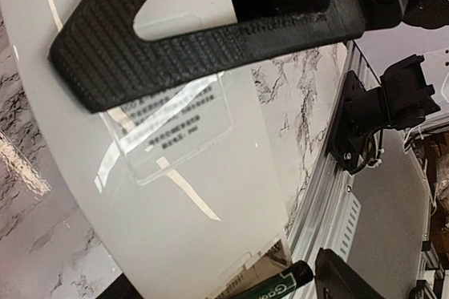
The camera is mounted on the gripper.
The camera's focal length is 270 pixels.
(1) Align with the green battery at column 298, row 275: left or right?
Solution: Right, as far as I can tell.
